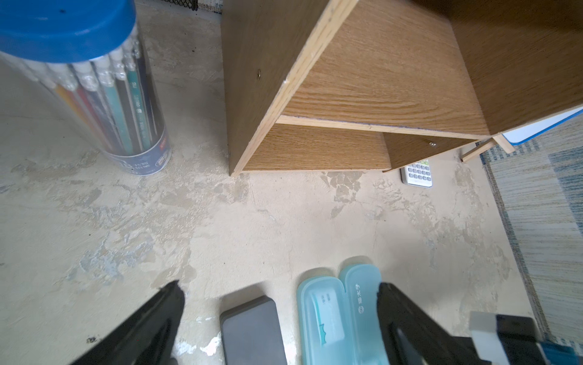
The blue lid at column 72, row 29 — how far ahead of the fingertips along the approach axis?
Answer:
Estimated 4 centimetres.
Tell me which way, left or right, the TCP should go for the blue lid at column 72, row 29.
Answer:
Left, I think.
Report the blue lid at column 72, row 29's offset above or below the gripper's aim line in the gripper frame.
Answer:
Move 10 centimetres up.
